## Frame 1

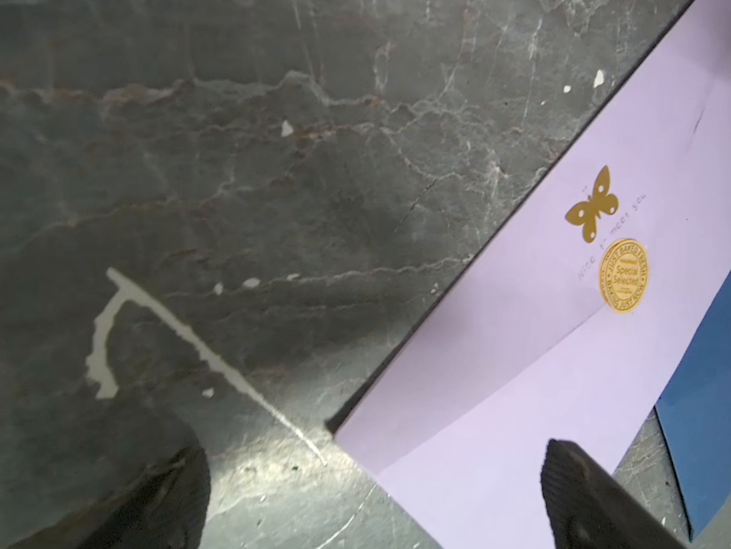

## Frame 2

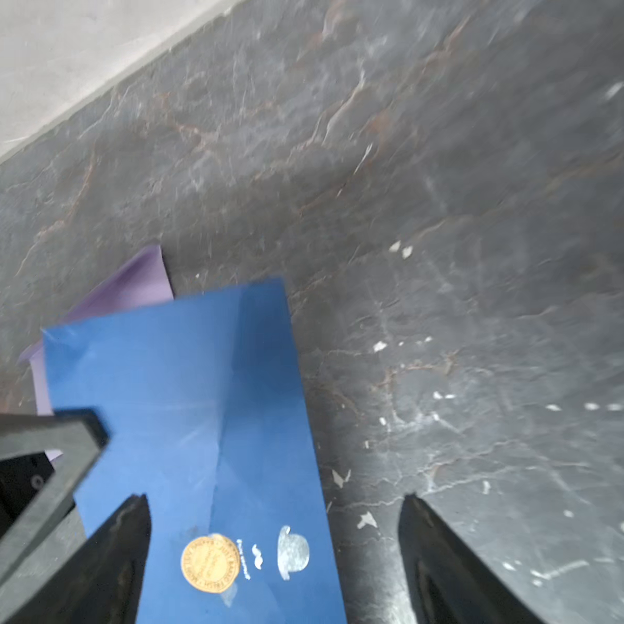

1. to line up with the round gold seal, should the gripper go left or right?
left
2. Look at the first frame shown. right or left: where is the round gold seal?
right
